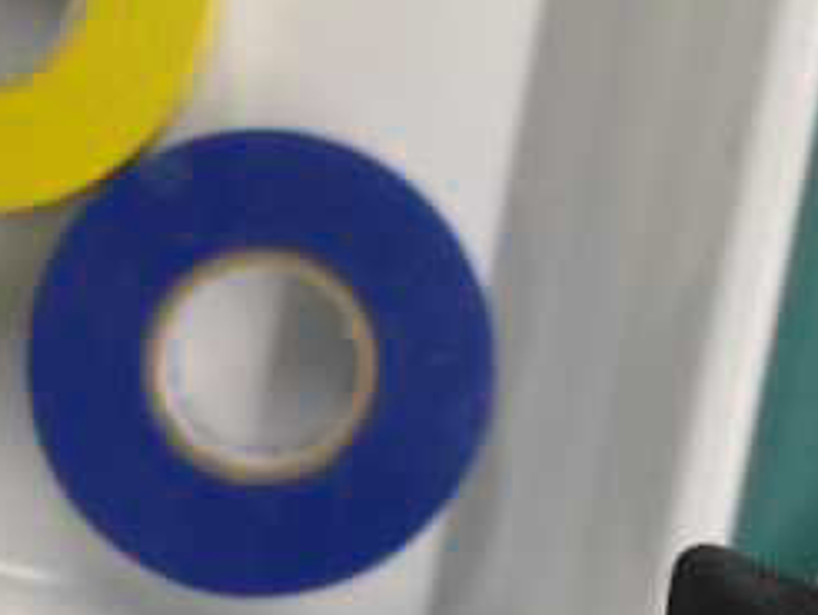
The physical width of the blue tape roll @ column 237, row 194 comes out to 72 millimeters.
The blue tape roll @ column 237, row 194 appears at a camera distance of 328 millimeters.
